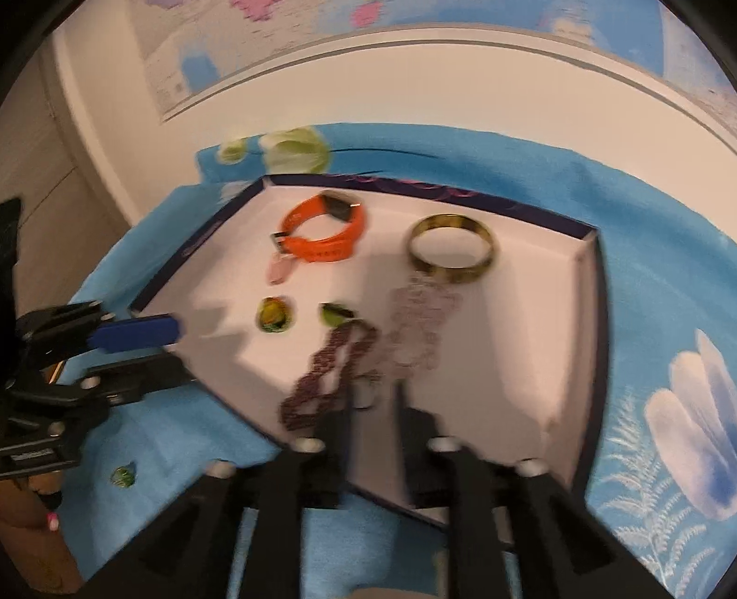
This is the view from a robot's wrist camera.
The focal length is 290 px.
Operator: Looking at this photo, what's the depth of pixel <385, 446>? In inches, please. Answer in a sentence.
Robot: In this image, the depth of pixel <385, 446> is roughly 4.6 inches.
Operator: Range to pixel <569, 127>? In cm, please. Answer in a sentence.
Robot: The distance from the camera to pixel <569, 127> is 17.6 centimetres.
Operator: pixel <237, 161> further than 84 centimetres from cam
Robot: No
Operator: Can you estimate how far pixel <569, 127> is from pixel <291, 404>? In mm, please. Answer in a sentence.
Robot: The real-world distance between pixel <291, 404> and pixel <569, 127> is approximately 306 millimetres.
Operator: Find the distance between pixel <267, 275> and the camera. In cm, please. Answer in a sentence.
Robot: The depth of pixel <267, 275> is 20.3 centimetres.
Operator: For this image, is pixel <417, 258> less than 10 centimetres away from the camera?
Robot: No
